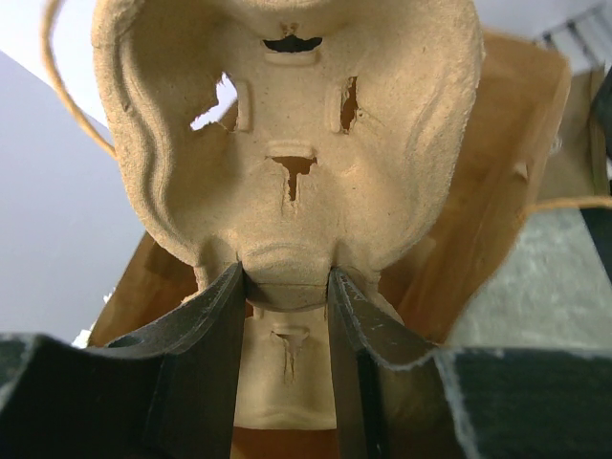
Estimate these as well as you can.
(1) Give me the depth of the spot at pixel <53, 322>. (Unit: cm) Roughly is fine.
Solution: 60
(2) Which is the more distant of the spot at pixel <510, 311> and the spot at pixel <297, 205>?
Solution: spot at pixel <510, 311>
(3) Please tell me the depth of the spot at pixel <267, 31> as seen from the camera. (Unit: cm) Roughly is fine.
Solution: 12
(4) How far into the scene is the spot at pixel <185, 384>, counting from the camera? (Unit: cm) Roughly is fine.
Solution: 7
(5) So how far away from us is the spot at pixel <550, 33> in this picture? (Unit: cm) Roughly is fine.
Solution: 54
